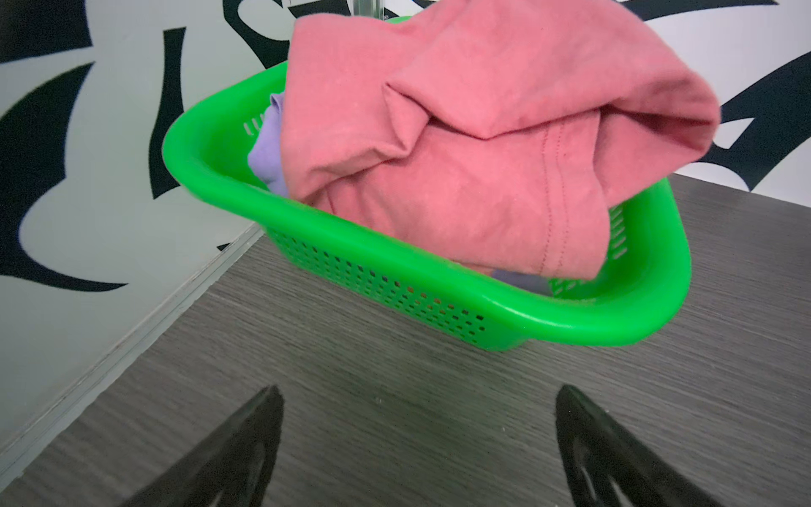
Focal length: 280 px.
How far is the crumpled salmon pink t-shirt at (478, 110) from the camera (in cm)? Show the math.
Actual size ≈ 20.8 cm
Edges: (292, 38), (659, 180)
Size in the image = √((659 - 292)² + (180 - 38)²) = 394 px
Distance = focal length · actual size / size in the image = 280 · 20.8 / 394 = 14.8 cm
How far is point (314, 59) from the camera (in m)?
0.163
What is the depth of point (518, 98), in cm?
14.6
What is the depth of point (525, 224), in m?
0.126
